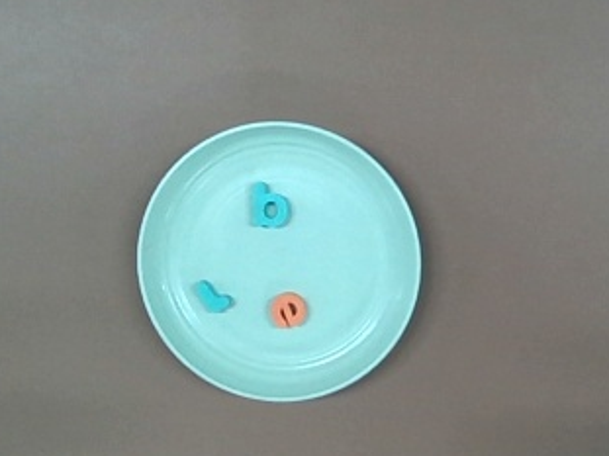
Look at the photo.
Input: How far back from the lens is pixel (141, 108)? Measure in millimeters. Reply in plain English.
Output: The camera is separated from pixel (141, 108) by 561 mm.
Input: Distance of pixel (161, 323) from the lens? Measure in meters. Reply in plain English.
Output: The estimated depth of pixel (161, 323) from the camera is 0.55 m.
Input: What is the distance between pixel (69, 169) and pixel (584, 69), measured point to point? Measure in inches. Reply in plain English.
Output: In the real scene, pixel (69, 169) and pixel (584, 69) are separated by 15 in, point to point.
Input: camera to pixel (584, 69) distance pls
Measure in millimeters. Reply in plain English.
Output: From where the picture was taken, pixel (584, 69) is about 521 mm away.
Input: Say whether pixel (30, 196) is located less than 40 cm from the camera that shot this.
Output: no
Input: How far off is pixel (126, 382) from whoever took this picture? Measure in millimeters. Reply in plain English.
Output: The estimated depth of pixel (126, 382) from the camera is 582 mm.
